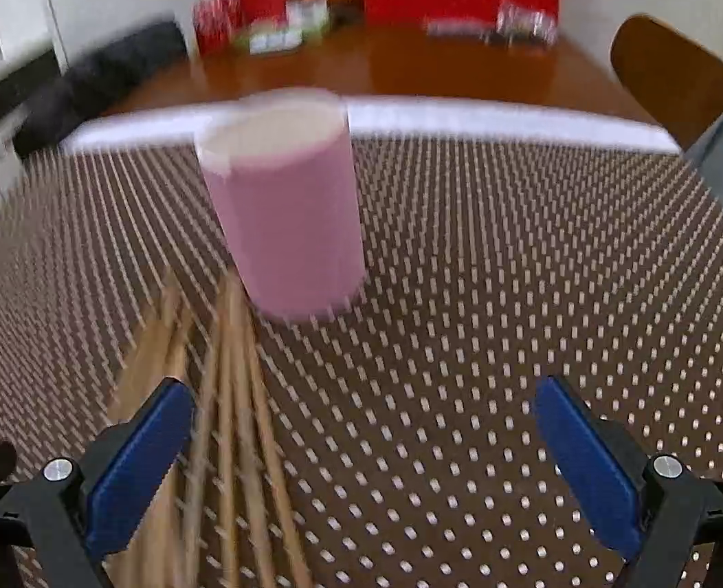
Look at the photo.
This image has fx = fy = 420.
Operator: Estimate how far pixel (x=223, y=260) lies from pixel (x=337, y=350) in the physical scene. Use cm.
Robot: 12.1
Operator: please estimate depth for pixel (x=492, y=540)
Use cm.
Robot: 16.8
Operator: how far away is pixel (x=429, y=93) from the camera in this shot
Use cm.
Robot: 48.0
Operator: Could you check if pixel (x=315, y=201) is closer to the camera than 9 cm?
Robot: no
Operator: closest to cam between pixel (x=337, y=350) and pixel (x=223, y=260)?
Robot: pixel (x=337, y=350)
Operator: What is the distance between the camera and pixel (x=66, y=165) in cm?
Robot: 45.7
Operator: depth from camera for pixel (x=586, y=418)
Use cm.
Robot: 8.6
